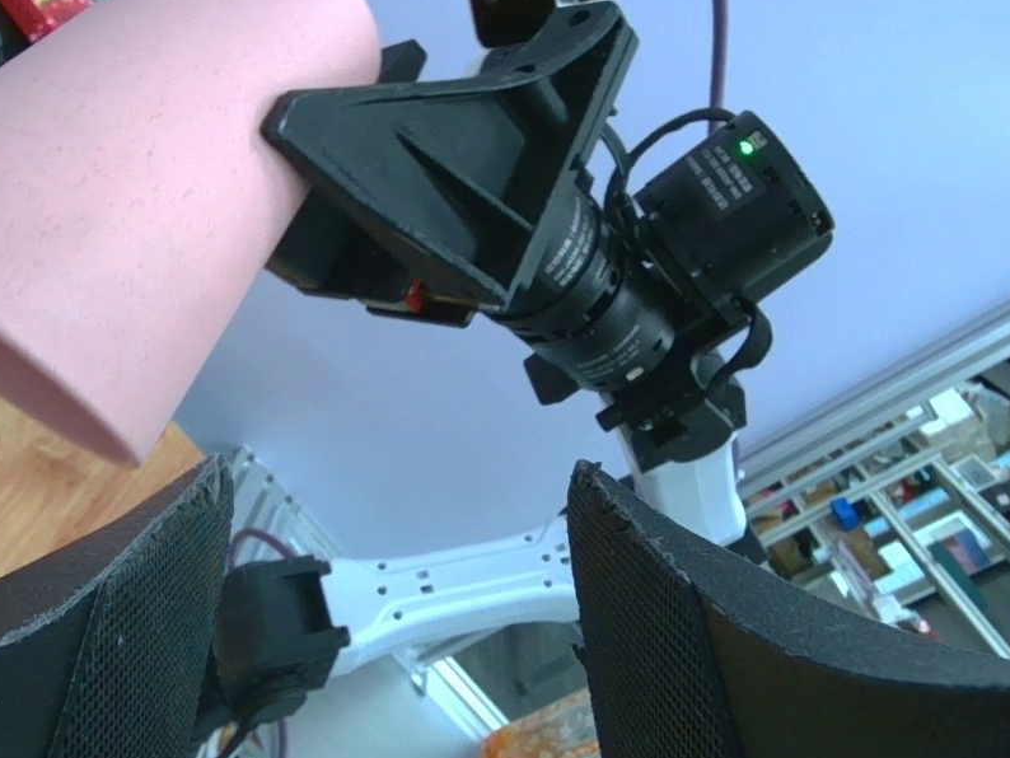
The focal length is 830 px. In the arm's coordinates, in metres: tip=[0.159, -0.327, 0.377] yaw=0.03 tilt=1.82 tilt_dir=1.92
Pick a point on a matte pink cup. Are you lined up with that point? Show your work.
Matte pink cup: at (59, 228)
Where the gripper would land if lowered vertically: below the image
Offset right in the image ≈ -0.071 m
Offset up in the image ≈ 0.030 m
Image right, in the arm's axes = (cos(yaw), sin(yaw)) = (cos(0.03), sin(0.03)) = (1.000, 0.030)
Image up, in the arm's axes = (-sin(yaw), cos(yaw)) = (-0.030, 1.000)
Move = offset right × image right + offset up × image up = -0.071 × (1.000, 0.030) + 0.030 × (-0.030, 1.000) = (-0.072, 0.028) m
Target = tip + move = (0.159, -0.327) + (-0.072, 0.028) = (0.087, -0.299) m
Length of the move = √((-0.072)² + 0.028²) = 0.077 m
Lined up (within 0.02 m)? 0.077 ≥ 0.02, so no
